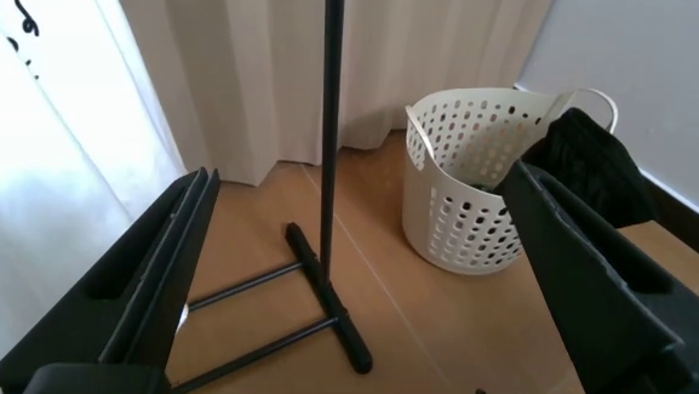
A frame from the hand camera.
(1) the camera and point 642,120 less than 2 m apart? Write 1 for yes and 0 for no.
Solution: 1
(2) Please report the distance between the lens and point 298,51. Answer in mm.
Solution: The depth is 947 mm.
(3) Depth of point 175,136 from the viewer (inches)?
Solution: Around 35.7 in.
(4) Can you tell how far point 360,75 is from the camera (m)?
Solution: 1.084 m or so.
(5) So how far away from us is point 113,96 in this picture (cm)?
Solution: It's about 49.9 cm away.
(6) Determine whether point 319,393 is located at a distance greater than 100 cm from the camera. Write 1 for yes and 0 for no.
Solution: 0
